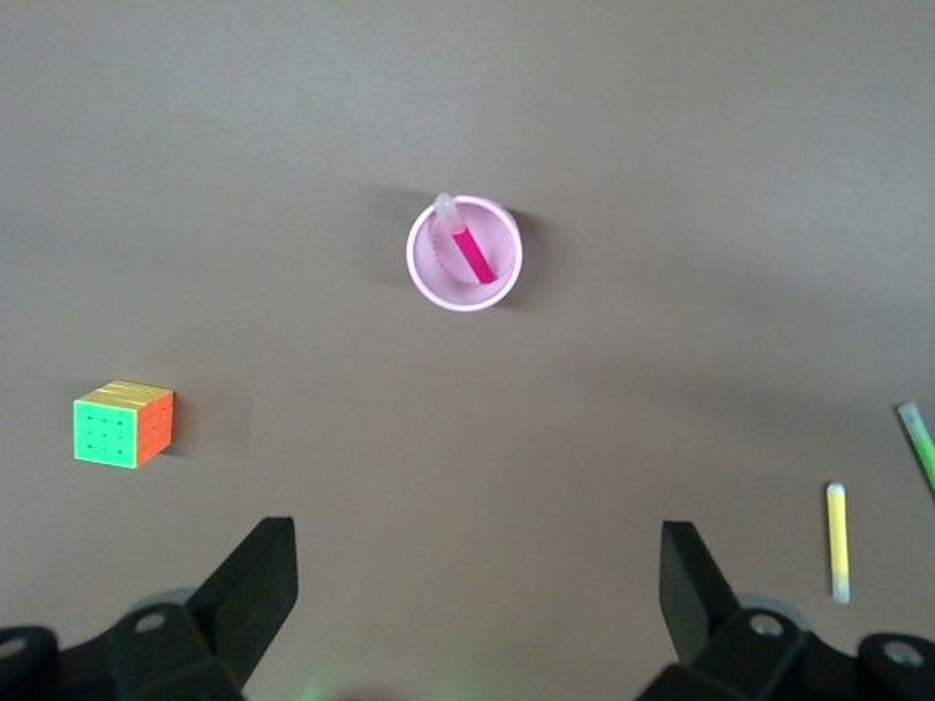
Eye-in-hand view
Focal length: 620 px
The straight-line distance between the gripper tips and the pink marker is 34.1 centimetres.
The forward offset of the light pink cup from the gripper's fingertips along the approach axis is 39.8 centimetres.
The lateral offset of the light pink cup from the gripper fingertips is 5.7 centimetres left.
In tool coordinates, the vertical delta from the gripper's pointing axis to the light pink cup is 7.0 centimetres up.
